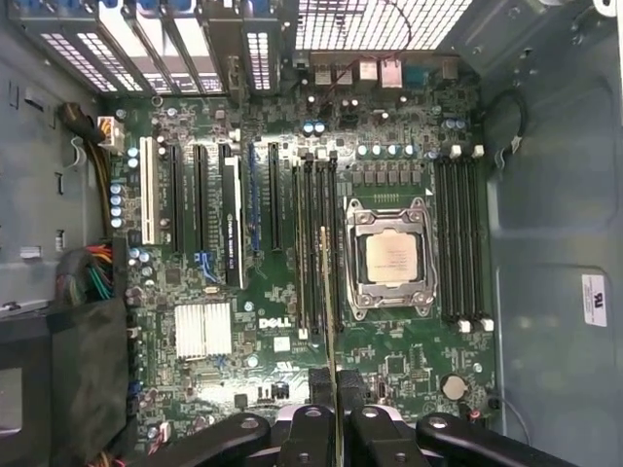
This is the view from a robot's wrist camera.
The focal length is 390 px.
Q: How far into the scene is the ribbed silver heat sink, counting from the camera?
A: 3.8 cm
B: 7.6 cm
C: 15.3 cm
D: 30.9 cm
A: D
Q: How far into the scene is the motherboard, counting from the camera?
A: 19.1 cm
B: 32.4 cm
C: 55.0 cm
D: 93.5 cm
A: B
Q: How far into the scene is the processor, counting from the camera?
A: 32.5 cm
B: 15.7 cm
A: A
Q: Does a 3 cm opening suffice to grasp the ribbed silver heat sink across its width?
A: Yes
B: No
A: B
